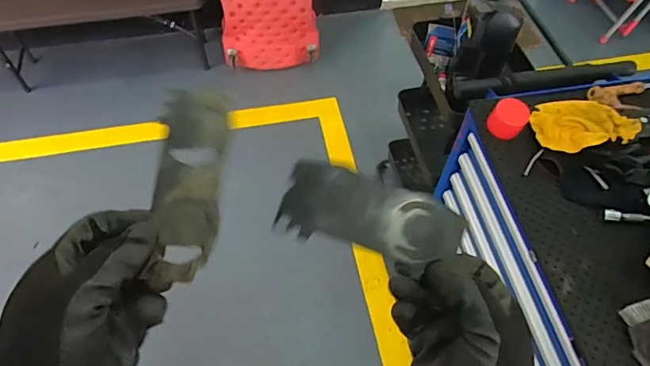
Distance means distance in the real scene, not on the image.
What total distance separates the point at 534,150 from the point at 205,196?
0.77 metres

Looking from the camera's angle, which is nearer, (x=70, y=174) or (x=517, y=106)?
(x=517, y=106)

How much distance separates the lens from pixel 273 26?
239.1 centimetres

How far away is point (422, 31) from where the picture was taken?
145.9 cm

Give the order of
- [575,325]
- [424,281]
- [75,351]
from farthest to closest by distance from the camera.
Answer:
[575,325] → [424,281] → [75,351]

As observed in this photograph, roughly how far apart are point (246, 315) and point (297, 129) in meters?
0.95

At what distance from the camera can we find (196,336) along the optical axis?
161.2 centimetres

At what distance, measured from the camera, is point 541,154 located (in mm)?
889

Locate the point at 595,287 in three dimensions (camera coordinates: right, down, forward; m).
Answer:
(0.440, 0.171, 0.760)

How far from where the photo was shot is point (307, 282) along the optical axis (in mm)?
1652

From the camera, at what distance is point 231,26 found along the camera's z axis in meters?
2.37

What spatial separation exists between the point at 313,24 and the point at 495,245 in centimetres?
178.3

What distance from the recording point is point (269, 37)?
2.41 metres

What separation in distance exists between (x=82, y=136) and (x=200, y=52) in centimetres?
76.8

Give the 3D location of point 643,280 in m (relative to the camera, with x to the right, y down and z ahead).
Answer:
(0.514, 0.157, 0.754)

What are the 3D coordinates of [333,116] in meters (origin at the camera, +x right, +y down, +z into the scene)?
(0.040, -0.320, 2.231)

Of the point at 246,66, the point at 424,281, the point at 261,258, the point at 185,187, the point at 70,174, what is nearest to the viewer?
the point at 185,187

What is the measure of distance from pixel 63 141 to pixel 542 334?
2135mm

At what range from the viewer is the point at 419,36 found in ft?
4.76

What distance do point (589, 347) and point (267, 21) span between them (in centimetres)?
209.7

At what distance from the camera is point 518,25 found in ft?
3.74

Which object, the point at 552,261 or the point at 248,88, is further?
the point at 248,88

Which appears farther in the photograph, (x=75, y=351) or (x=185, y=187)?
(x=185, y=187)
